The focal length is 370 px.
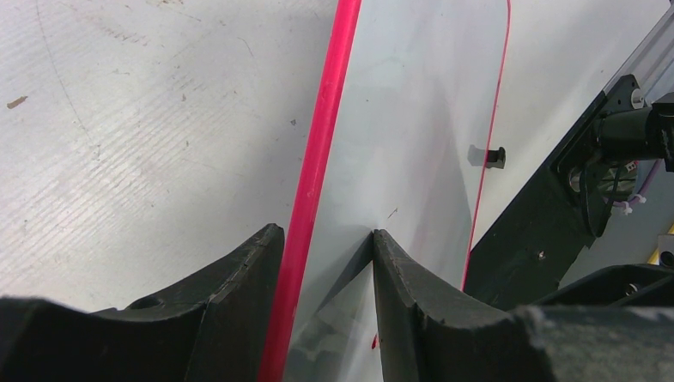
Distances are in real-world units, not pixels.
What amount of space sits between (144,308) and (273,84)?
0.849 feet

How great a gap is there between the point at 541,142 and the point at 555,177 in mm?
48

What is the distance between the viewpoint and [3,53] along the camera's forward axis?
234mm

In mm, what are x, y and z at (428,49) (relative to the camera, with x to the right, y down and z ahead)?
(44, -68, 179)

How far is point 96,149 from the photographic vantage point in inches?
10.00

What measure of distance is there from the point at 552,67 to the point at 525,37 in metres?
0.053

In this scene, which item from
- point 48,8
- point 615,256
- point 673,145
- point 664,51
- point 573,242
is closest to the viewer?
point 48,8

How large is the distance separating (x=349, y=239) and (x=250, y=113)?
0.192 metres

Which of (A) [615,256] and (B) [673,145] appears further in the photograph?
(A) [615,256]

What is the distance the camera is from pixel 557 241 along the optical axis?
44.6 centimetres

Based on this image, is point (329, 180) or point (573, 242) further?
point (573, 242)

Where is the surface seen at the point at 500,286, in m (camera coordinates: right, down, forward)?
(0.182, 0.106, 0.409)

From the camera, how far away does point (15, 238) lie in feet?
0.777

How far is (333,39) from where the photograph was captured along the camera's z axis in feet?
0.388

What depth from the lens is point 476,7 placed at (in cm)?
23.0

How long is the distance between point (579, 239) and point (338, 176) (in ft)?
1.507

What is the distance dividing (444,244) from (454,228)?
0.024 metres

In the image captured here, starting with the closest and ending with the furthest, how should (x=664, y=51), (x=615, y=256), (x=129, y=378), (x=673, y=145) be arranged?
(x=129, y=378) < (x=673, y=145) < (x=615, y=256) < (x=664, y=51)

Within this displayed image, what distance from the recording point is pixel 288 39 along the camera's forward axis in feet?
1.013

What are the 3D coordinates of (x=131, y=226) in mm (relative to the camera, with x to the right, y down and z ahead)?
(-146, 25, 263)

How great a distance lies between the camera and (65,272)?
0.813 ft

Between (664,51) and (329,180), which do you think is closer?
(329,180)

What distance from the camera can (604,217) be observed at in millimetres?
481
